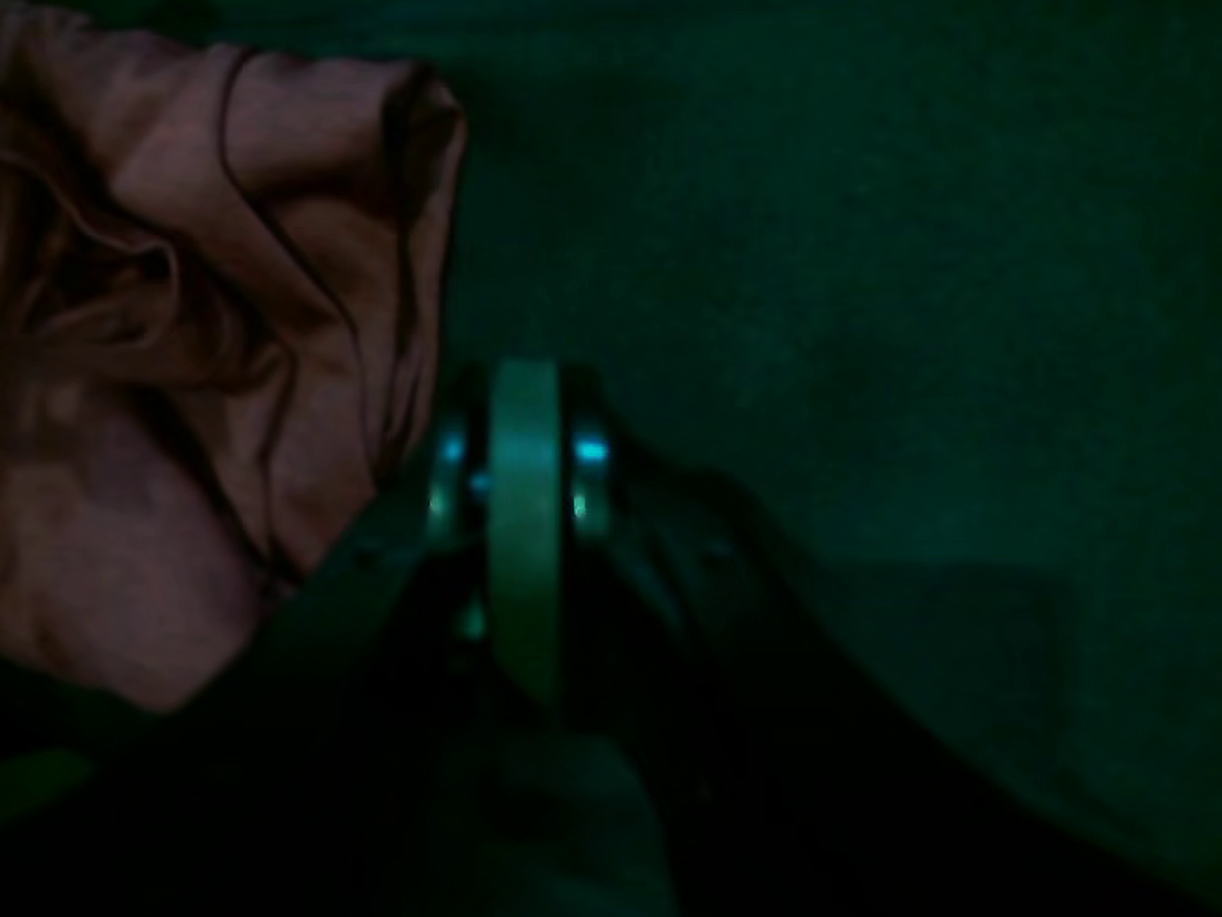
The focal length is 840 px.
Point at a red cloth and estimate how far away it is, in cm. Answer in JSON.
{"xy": [117, 218], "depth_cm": 20.6}
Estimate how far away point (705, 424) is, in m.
0.190
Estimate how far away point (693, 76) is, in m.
0.184
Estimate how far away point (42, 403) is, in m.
0.249
